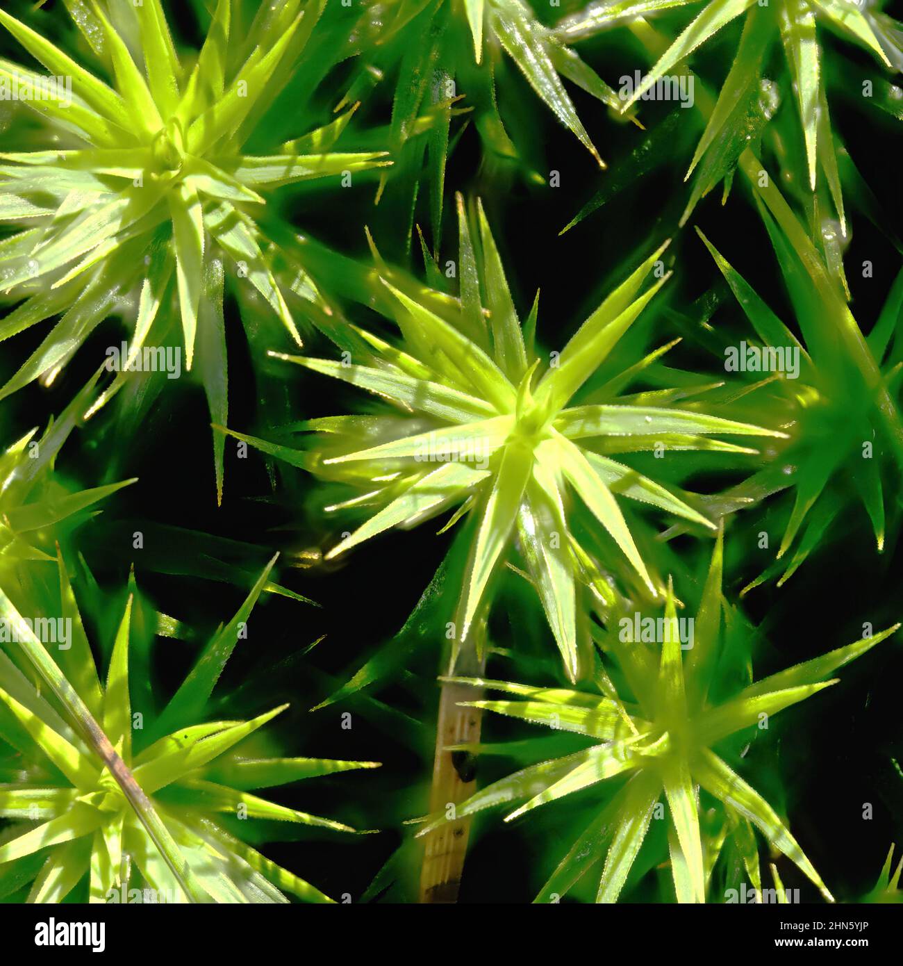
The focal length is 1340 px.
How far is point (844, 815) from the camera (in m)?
0.04
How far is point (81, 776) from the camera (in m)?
0.04
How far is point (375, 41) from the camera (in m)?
0.04
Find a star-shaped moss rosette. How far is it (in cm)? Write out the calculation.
Location: (507, 434)
Edges: (233, 434), (781, 434)
Apparent span = 781 - 233 = 548 px
True span ≈ 1.5 cm
Distance from the camera = focal length * true span / apparent span = 1340 * 1.5 / 548 = 3.7 cm
